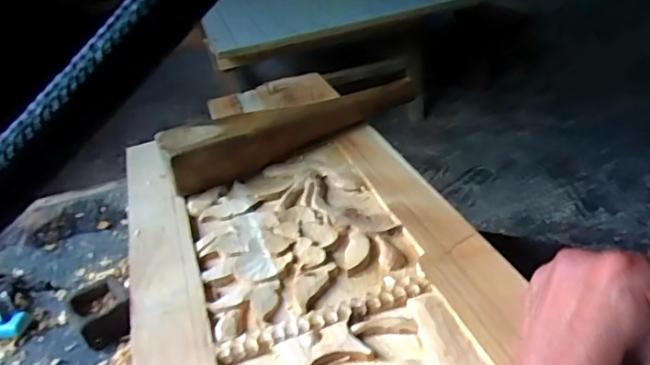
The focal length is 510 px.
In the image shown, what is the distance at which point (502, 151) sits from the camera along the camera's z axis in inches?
59.71

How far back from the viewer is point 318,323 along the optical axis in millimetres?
335

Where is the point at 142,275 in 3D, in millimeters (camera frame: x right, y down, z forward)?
(-139, 71, 394)

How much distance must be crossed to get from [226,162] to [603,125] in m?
1.504

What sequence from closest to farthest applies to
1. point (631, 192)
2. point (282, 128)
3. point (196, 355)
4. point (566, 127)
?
point (196, 355), point (282, 128), point (631, 192), point (566, 127)

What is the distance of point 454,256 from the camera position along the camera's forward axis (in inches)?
14.61

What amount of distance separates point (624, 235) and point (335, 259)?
99.7 centimetres

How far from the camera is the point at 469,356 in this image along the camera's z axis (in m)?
0.301

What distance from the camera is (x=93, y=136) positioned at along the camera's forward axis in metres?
1.709

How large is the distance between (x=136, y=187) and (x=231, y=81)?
4.620 feet

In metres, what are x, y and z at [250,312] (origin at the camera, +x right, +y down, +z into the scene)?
(-0.050, 0.088, 0.347)

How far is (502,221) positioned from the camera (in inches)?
48.28

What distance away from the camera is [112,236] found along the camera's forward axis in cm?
53.2

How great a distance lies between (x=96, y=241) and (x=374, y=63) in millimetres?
1184

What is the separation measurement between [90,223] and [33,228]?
0.062 m

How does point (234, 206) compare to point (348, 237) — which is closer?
point (348, 237)

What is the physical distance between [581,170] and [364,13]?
96.3cm

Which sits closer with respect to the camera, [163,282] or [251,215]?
[163,282]

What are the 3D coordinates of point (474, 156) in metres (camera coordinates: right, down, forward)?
(0.438, -0.077, 1.510)

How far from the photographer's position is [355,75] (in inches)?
60.41

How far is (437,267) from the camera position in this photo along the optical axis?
0.364 metres

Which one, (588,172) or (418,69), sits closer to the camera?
(588,172)

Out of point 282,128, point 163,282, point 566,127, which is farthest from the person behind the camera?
point 566,127
